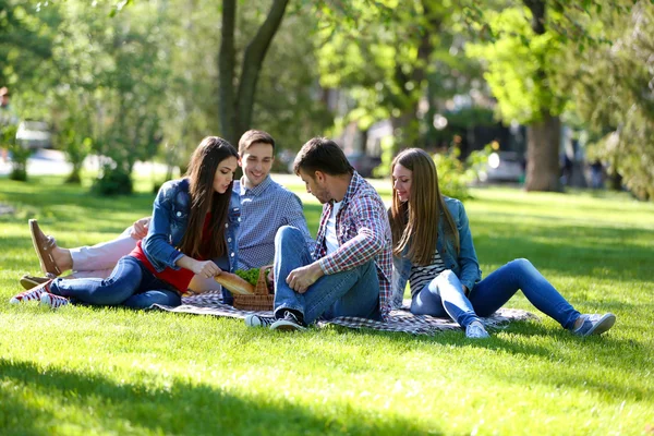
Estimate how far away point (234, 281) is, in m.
7.377
